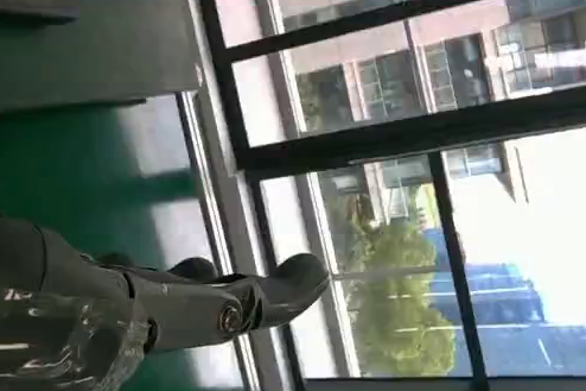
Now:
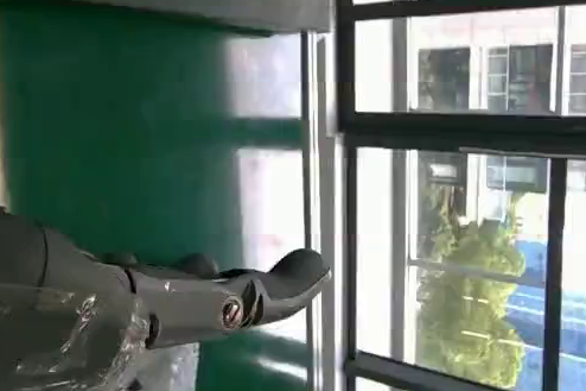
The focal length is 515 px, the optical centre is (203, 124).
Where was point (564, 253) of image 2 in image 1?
[458, 234]
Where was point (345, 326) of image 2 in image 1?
[287, 359]
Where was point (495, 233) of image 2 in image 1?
[403, 229]
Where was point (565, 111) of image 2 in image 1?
[433, 105]
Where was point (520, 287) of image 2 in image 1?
[436, 273]
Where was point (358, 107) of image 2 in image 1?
[252, 143]
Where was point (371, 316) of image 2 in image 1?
[309, 341]
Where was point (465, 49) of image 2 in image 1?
[338, 66]
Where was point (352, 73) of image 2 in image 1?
[239, 111]
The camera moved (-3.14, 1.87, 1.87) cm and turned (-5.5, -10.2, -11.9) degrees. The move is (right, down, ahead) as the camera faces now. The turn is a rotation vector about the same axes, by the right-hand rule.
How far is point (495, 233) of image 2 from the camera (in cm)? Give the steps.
Match in image 1: (403, 229)
Lens distortion: small
Without the rotation = (403, 229) rotated by (5.5, 10.2, 11.9) degrees = (488, 237)
Parallax in x = 488 − 495 = -7 px, too small to triangulate
Depth ≈ 222.6 cm
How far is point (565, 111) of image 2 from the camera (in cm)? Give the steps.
Match in image 1: (433, 105)
Lens distortion: small
Without the rotation = (433, 105) rotated by (5.5, 10.2, 11.9) degrees = (559, 114)
Parallax in x = 559 − 565 = -6 px, too small to triangulate
Depth ≈ 208.8 cm
